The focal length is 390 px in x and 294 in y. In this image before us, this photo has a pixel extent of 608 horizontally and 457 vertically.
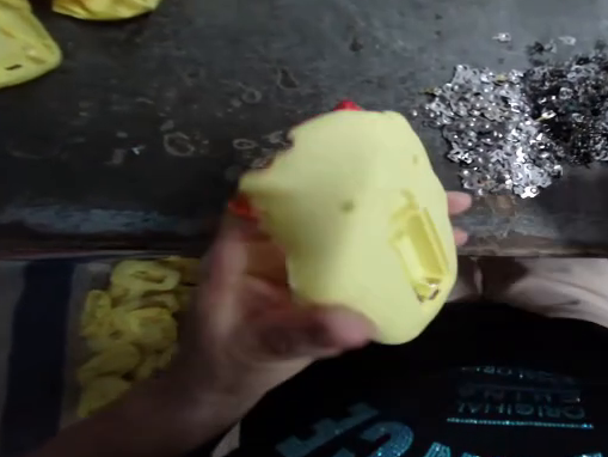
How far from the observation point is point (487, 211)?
0.23 meters

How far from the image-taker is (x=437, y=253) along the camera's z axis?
15.7 centimetres

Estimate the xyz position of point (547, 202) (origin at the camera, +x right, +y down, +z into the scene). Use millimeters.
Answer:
(142, -21, 220)

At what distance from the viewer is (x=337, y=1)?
29.0 centimetres

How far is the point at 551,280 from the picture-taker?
1.068ft

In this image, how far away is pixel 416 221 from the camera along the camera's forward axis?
0.485ft

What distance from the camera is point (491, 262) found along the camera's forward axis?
0.37 metres

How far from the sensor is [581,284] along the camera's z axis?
0.32m

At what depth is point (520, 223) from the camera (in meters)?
0.22

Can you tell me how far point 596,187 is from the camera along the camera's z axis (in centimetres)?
21.0
